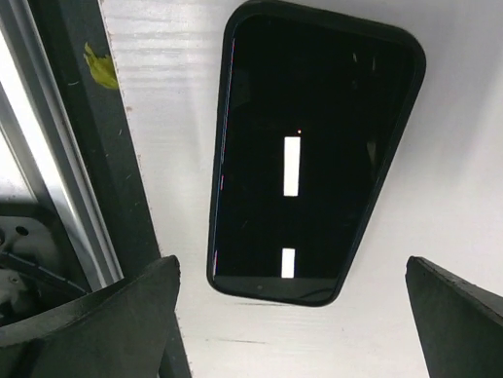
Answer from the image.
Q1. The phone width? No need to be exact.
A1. around 8 cm

